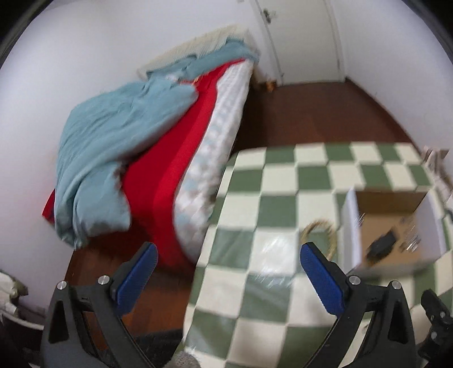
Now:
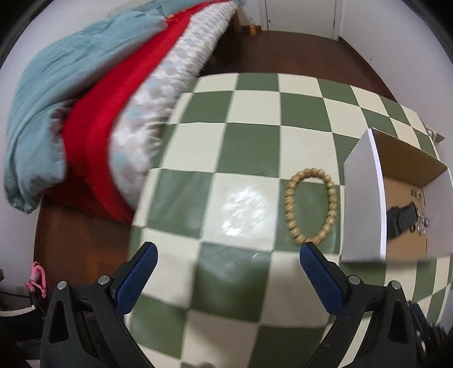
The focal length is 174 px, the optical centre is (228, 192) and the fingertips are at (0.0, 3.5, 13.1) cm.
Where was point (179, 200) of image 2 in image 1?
[231, 248]
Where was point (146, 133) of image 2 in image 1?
[201, 200]
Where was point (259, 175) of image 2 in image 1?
[284, 228]
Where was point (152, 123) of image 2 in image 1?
[205, 192]
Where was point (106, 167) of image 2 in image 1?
[171, 223]
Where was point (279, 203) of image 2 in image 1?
[298, 245]
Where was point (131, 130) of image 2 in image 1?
[189, 197]
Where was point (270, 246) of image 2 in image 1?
[292, 273]
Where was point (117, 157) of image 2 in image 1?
[180, 217]
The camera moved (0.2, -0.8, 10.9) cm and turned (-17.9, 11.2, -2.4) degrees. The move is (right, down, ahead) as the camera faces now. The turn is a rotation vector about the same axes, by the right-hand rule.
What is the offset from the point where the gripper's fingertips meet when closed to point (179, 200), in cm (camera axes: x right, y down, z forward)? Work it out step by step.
In image 1: (231, 248)
Lens distortion: too large to triangulate
Estimated depth ≈ 20.1 cm
Right of the camera ≈ -5.8 cm
Down from the camera ≈ 1.0 cm
Offset = (right, down, depth) - fingertips = (-5.8, 1.0, 20.1) - (0.0, 3.5, 13.1) = (-5.8, -2.5, 7.0) cm
Between the fingers? no
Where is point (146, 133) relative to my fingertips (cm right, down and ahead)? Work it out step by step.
In image 1: (201, 200)
Lens distortion: too large to triangulate
Estimated depth ≈ 25.9 cm
Right of the camera ≈ -13.8 cm
Down from the camera ≈ -9.9 cm
Offset = (right, down, depth) - fingertips = (-13.8, -9.9, 25.9) - (0.0, 3.5, 13.1) = (-13.8, -13.4, 12.8) cm
Between the fingers? no
